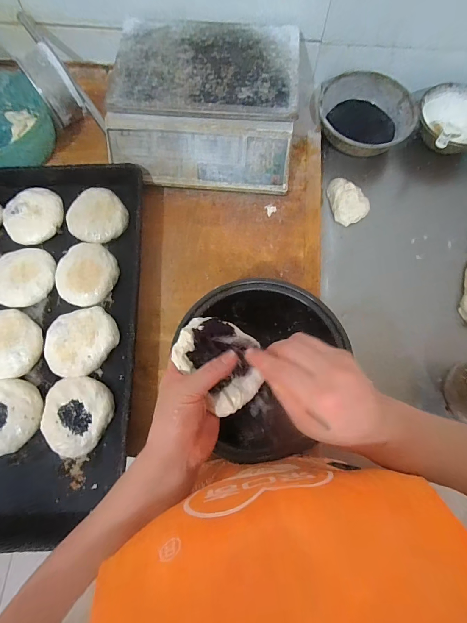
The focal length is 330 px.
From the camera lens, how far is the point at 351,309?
0.62 m

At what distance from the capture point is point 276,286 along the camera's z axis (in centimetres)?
45.4

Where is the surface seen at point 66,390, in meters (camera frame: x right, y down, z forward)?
(-0.261, 0.124, 0.511)

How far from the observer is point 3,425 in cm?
49.7

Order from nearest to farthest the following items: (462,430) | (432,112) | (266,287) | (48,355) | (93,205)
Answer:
(462,430)
(266,287)
(48,355)
(93,205)
(432,112)

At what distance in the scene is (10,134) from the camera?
2.360 feet

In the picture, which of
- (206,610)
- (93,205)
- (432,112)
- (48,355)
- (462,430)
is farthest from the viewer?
(432,112)

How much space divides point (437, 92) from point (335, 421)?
77.4 centimetres

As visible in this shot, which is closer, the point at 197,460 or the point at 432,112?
the point at 197,460

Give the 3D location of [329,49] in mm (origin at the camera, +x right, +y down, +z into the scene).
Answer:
(203, -555, 695)

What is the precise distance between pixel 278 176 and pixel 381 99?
332 mm

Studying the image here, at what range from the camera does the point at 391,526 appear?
0.21 metres

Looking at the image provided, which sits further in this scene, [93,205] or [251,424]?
[93,205]

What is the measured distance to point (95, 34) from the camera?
69.2 centimetres

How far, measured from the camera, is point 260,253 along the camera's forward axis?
2.004ft

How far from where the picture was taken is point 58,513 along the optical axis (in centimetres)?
46.9

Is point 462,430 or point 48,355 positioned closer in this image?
point 462,430

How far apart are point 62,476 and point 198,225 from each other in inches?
18.54

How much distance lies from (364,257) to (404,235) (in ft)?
0.35

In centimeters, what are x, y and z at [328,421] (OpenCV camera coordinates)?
(7.9, 9.2, 27.3)

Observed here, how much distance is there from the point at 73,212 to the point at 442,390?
2.416 feet

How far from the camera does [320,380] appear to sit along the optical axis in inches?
10.84

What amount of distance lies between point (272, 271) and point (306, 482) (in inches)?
15.43
